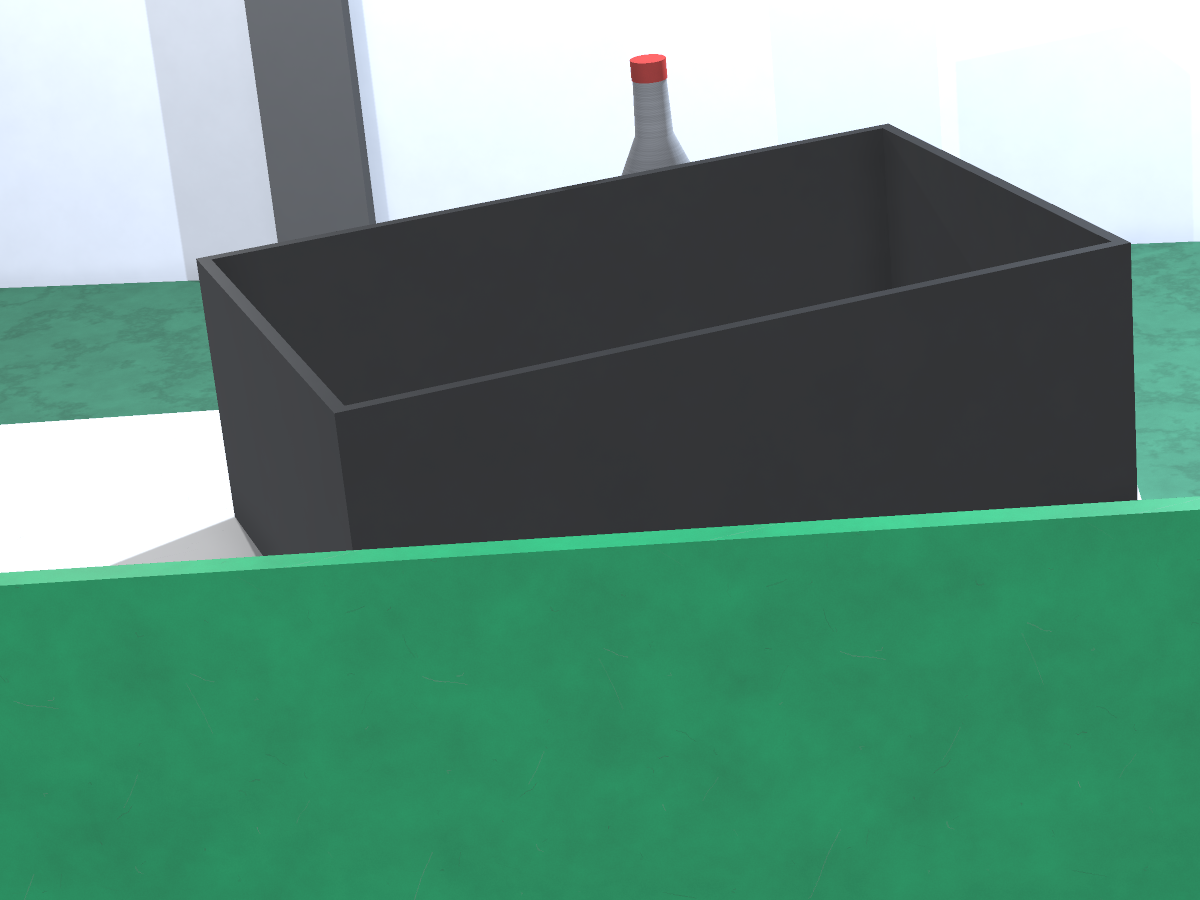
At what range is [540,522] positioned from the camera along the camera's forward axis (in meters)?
2.009

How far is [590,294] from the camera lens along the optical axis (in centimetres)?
240.1

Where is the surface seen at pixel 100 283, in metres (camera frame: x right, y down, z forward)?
(-0.857, -0.286, 5.002)

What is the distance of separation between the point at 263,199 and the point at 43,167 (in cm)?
38.4

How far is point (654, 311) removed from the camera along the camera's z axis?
2.427 metres

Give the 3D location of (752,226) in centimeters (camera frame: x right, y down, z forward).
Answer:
(12.7, -18.7, 243.4)

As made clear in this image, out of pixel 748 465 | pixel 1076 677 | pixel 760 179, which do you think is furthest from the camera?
pixel 760 179

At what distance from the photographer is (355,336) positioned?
2.339 metres

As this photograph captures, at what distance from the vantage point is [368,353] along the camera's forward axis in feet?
7.703

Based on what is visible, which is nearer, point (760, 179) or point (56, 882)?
point (56, 882)

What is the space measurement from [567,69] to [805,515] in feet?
8.973

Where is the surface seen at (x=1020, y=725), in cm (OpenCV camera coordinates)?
(25.7, 16.8, 178.2)

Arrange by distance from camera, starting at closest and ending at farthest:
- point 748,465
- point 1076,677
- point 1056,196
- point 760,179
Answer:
1. point 1076,677
2. point 748,465
3. point 760,179
4. point 1056,196

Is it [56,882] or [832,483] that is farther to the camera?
[832,483]

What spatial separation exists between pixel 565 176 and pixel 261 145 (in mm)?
514

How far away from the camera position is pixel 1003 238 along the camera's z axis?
2277 mm

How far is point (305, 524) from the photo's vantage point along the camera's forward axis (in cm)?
209.8

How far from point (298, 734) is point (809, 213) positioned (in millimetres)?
825

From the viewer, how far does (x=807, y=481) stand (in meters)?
2.074

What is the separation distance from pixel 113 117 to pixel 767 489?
3026 millimetres

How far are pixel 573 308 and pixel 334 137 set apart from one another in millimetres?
2424

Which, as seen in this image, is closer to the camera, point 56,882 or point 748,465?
point 56,882

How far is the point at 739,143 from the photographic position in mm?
4730
